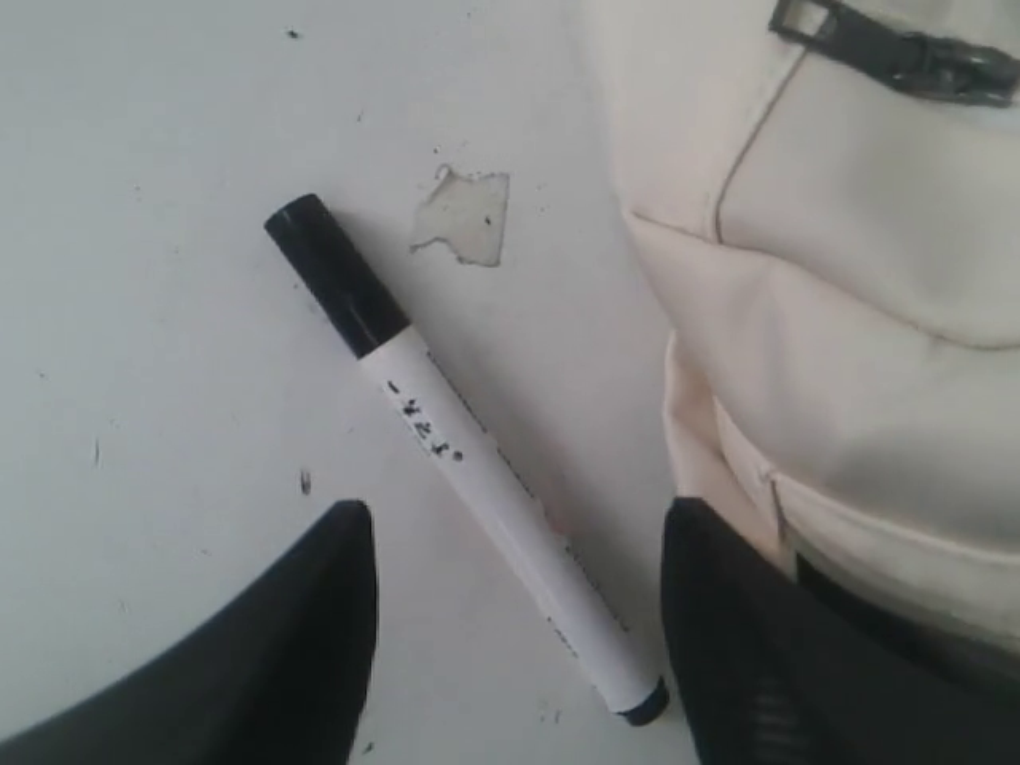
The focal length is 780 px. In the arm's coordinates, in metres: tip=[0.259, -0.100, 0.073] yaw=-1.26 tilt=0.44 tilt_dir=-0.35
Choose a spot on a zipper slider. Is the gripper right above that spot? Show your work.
Zipper slider: pixel (929, 67)
Going straight down, the gripper lands at: (453, 495)
Error right in the image ≈ 0.063 m
Error up in the image ≈ 0.076 m
Image right, in the arm's axes = (cos(yaw), sin(yaw)) = (cos(-1.26), sin(-1.26)) = (0.306, -0.952)
Image up, in the arm's axes = (-sin(yaw), cos(yaw)) = (0.952, 0.306)
Move = error right · image right + error up · image up = 0.063 · (0.306, -0.952) + 0.076 · (0.952, 0.306) = (0.092, -0.037) m
Goal = tip + move = (0.259, -0.100) + (0.092, -0.037) = (0.351, -0.137) m
Distance to move = √(0.092² + (-0.037)²) = 0.099 m
Lined up (within 0.02 m)? 0.099 ≥ 0.02, so no
